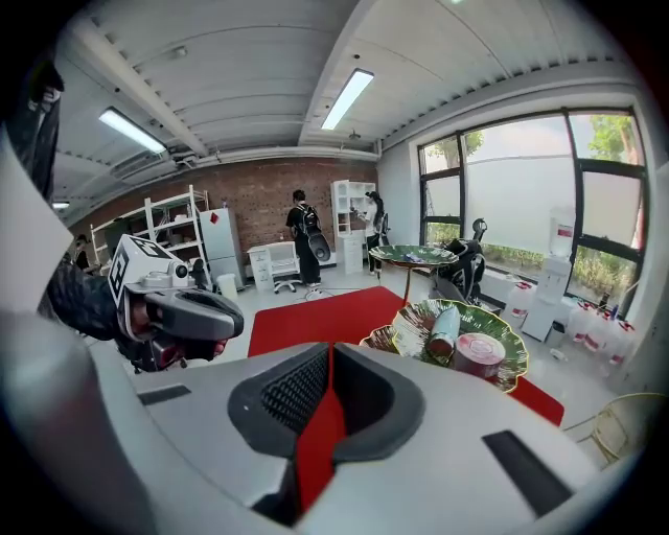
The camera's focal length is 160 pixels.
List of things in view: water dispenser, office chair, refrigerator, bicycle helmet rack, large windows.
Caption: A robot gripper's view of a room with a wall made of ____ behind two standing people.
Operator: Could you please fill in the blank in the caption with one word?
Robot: Brick
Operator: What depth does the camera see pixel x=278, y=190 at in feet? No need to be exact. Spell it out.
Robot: ten feet
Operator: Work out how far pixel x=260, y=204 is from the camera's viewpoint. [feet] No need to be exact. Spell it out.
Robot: ten feet
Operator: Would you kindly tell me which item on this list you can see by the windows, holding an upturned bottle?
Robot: The water dispenser
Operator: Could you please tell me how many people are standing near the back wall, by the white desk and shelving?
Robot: Two people
